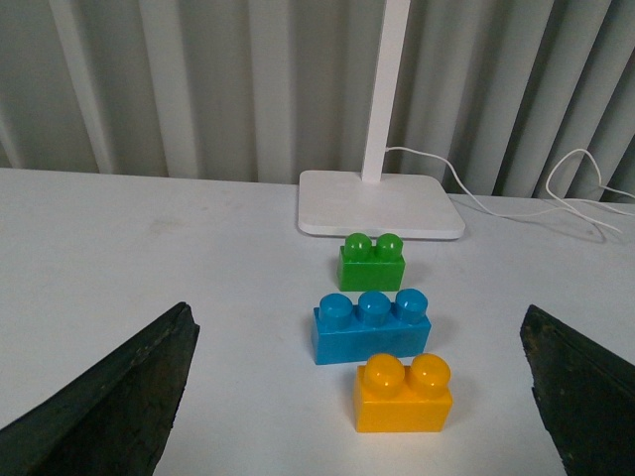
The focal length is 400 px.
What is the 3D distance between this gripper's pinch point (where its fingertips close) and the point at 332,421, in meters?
0.224

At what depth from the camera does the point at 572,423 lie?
8.1 centimetres

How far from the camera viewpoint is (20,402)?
0.299 meters

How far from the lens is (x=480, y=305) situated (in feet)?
1.359

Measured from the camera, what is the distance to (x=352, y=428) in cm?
29.0

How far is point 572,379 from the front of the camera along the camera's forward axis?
8.1 cm

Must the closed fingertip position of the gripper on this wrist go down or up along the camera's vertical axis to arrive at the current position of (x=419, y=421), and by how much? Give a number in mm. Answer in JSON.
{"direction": "down", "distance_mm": 109}

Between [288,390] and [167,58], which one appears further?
[167,58]

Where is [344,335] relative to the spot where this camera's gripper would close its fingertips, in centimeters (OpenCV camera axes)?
(1.2, 5.5, 21.7)

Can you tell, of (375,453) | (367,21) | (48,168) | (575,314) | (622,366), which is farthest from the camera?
(48,168)

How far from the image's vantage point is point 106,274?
16.95 inches

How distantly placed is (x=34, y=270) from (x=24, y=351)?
125 mm

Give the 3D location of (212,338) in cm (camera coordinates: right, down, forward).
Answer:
(-9.4, 8.6, 35.9)

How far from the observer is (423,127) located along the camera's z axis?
63.3 cm

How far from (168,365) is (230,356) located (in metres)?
0.272

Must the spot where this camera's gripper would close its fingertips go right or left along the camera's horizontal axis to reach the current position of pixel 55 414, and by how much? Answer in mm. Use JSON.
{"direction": "left", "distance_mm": 52}

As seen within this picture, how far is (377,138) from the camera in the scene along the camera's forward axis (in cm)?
57.7

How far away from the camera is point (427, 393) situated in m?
0.266

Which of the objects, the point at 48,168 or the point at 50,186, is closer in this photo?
the point at 50,186

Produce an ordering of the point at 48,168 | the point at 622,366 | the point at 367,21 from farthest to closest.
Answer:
the point at 48,168, the point at 367,21, the point at 622,366

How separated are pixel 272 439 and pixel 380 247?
0.205 metres

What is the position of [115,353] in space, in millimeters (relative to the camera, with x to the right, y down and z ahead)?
(-39, 21, 77)

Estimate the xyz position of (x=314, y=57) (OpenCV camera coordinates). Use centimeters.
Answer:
(-0.4, -28.1, 59.2)

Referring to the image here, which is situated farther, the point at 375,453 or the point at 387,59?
the point at 387,59

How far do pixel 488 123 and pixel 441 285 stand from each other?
1.013 feet

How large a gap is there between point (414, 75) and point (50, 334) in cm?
57.1
